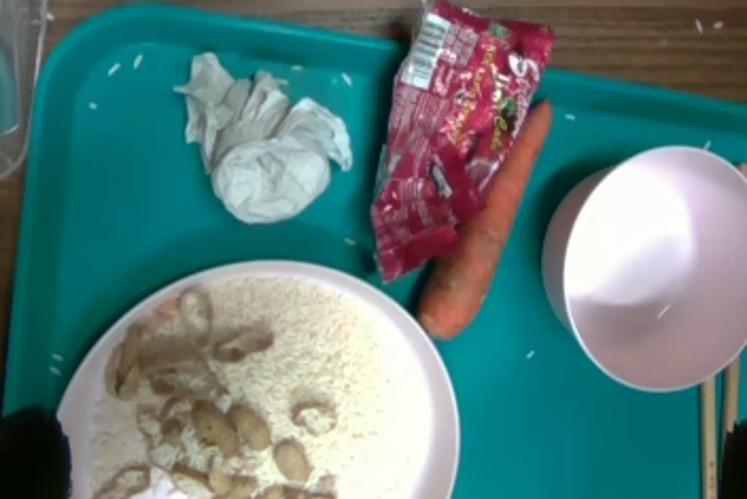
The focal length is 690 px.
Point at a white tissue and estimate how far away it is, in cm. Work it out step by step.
Pixel: (270, 143)
Endpoints: (187, 105), (323, 188)
Size in the image = √((323 − 187)² + (188 − 105)²) = 159 px
Real size ≈ 7.1 cm
Distance = focal length × real size / size in the image = 690 × 7.1 / 159 = 30.8 cm
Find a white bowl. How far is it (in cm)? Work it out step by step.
Pixel: (656, 255)
Endpoints: (614, 168), (716, 373)
Size in the image = √((716 − 614)² + (373 − 168)²) = 229 px
Real size ≈ 11.6 cm
Distance = focal length × real size / size in the image = 690 × 11.6 / 229 = 35.0 cm
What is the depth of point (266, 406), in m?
0.32
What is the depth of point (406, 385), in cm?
33.9
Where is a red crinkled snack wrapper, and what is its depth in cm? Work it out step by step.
Pixel: (472, 69)
Endpoints: (384, 280), (493, 19)
Size in the image = √((493 − 384)² + (280 − 19)²) = 283 px
Real size ≈ 12.8 cm
Distance = focal length × real size / size in the image = 690 × 12.8 / 283 = 31.2 cm
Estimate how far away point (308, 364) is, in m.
0.33
